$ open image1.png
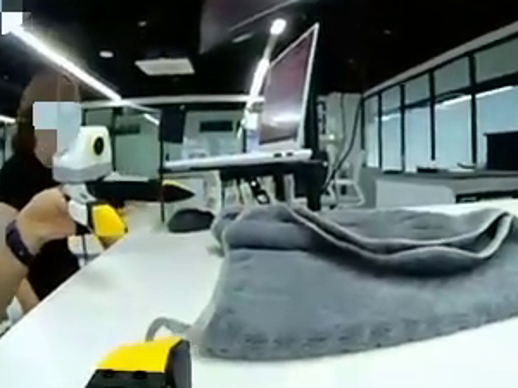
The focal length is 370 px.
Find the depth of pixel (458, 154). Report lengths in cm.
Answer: 437.8 centimeters.
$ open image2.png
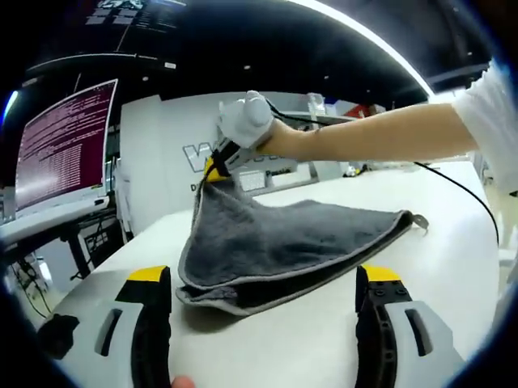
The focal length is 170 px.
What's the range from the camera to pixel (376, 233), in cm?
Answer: Estimated at 19.2 centimeters.
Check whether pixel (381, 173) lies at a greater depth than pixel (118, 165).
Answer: Nope
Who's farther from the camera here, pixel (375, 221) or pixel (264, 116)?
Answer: Looks like pixel (375, 221).
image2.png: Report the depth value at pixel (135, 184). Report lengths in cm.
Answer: Its depth is about 206.2 centimeters.
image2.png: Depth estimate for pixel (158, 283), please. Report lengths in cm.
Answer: Its depth is about 7.3 centimeters.
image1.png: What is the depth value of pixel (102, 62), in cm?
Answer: 519.7 centimeters from the camera.
